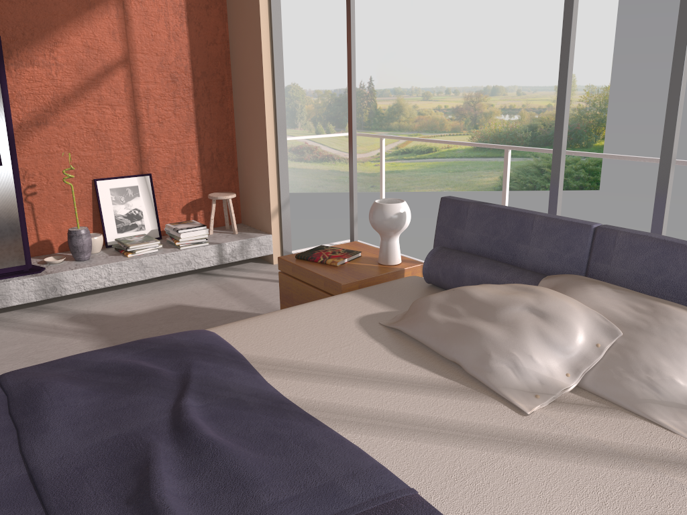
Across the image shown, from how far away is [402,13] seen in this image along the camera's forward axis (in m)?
20.3

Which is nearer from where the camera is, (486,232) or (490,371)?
(490,371)

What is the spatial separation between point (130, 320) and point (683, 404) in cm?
335

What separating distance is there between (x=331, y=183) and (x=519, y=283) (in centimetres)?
2003

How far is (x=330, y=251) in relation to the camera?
11.1ft

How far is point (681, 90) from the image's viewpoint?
239cm

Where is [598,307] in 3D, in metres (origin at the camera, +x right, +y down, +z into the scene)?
(0.86, 0.17, 2.01)

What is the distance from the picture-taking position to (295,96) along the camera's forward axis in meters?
21.3

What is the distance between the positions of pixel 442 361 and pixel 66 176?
3.70m

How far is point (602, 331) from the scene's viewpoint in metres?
1.91

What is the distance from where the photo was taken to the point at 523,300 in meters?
2.05

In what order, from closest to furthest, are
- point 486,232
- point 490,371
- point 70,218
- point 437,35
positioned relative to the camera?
point 490,371
point 486,232
point 70,218
point 437,35

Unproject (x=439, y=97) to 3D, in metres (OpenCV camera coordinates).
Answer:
(3.39, -5.64, 20.98)

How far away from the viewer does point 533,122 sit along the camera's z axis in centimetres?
2100

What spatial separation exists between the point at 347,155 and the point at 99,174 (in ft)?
57.0

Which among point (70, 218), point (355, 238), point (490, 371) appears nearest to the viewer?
point (490, 371)

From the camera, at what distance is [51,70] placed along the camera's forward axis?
14.4 feet

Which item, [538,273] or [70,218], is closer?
[538,273]

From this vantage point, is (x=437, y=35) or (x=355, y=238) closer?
(x=355, y=238)

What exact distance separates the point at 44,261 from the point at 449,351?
11.7 feet

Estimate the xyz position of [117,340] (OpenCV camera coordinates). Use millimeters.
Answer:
(-1411, 516, 3707)

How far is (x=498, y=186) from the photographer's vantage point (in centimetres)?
2172

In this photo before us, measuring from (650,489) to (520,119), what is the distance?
21074mm
